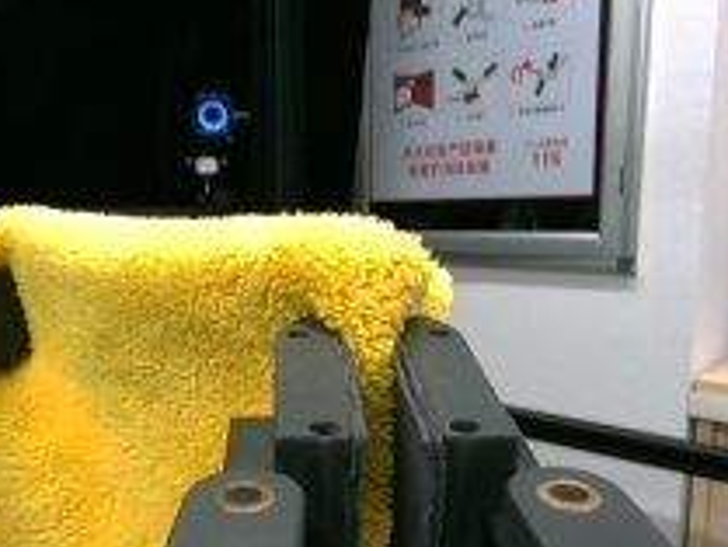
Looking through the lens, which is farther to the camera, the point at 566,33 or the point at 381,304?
the point at 566,33

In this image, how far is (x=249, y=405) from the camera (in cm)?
13.4

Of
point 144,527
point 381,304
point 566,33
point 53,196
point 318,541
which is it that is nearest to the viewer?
point 318,541

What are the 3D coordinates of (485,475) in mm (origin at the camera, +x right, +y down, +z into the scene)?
(13, 22, 81)

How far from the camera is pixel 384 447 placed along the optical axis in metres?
0.106

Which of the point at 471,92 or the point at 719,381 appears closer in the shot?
the point at 719,381

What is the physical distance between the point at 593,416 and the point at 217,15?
103.8 centimetres

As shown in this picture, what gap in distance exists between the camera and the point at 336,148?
4.818 feet

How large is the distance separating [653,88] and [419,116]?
441mm

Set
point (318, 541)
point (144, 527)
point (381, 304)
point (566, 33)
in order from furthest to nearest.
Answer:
point (566, 33) > point (144, 527) > point (381, 304) > point (318, 541)

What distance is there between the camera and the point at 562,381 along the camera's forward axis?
1454mm

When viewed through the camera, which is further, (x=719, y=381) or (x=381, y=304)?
(x=719, y=381)

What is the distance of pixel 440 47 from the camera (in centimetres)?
152.9

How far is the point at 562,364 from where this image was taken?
4.769 ft

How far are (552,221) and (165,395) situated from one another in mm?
1342

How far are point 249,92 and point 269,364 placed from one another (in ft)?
4.846

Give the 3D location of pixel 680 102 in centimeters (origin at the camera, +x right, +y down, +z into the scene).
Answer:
(51.3, -27.6, 130.4)

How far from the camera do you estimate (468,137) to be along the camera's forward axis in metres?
1.508

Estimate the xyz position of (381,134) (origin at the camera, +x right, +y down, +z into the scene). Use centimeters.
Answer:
(3.2, -29.0, 162.8)

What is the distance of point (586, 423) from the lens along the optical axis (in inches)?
44.10

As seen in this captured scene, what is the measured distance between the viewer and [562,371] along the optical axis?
145.4 cm

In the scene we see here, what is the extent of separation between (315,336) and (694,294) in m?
1.310

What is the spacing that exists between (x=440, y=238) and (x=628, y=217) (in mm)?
368
